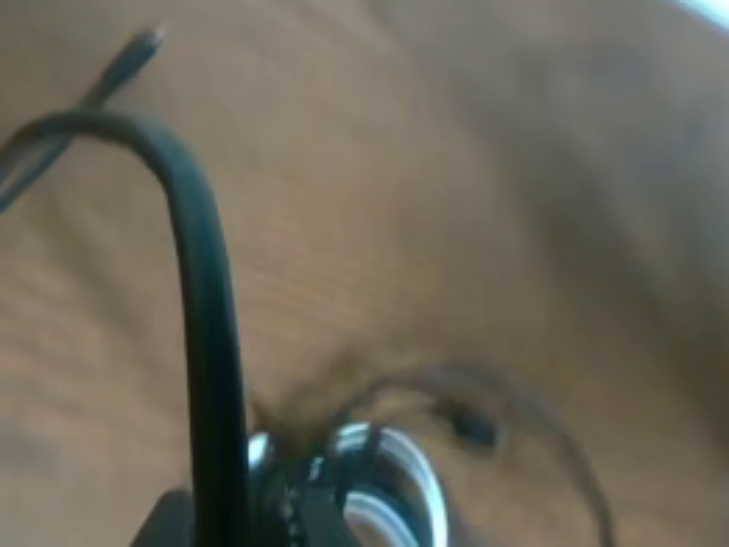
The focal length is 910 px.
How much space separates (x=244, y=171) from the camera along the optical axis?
378mm

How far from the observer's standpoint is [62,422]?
314 mm

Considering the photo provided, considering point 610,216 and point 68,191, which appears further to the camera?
point 610,216

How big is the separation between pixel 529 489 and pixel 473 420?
0.045 metres

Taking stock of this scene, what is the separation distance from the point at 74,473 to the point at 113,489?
16 mm

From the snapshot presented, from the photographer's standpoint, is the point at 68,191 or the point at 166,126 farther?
the point at 166,126

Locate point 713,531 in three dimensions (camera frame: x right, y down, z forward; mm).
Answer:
(182, 136, 513)

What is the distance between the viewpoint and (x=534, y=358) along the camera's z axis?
45.8cm

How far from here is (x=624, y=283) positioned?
50.9 centimetres

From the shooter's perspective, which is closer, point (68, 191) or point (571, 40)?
point (68, 191)

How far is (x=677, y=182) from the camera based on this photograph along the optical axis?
0.556m

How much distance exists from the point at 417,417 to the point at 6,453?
0.180 m

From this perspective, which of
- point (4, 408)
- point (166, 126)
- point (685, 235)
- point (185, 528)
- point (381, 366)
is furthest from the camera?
point (685, 235)

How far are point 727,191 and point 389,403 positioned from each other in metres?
0.299

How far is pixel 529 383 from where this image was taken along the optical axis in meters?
0.453

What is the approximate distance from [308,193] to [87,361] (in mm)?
124

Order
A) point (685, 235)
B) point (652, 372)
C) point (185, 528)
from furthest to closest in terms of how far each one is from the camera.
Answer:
point (685, 235), point (652, 372), point (185, 528)

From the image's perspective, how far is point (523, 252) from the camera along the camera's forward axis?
1.536 ft

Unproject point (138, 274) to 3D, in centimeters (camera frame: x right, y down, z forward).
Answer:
(-8.7, 0.1, 34.1)

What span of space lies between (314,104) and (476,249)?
0.108 meters

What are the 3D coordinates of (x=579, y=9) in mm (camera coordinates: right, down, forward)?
(122, -152, 533)

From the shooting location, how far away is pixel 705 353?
539mm

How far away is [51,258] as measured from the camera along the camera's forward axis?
1.053 feet
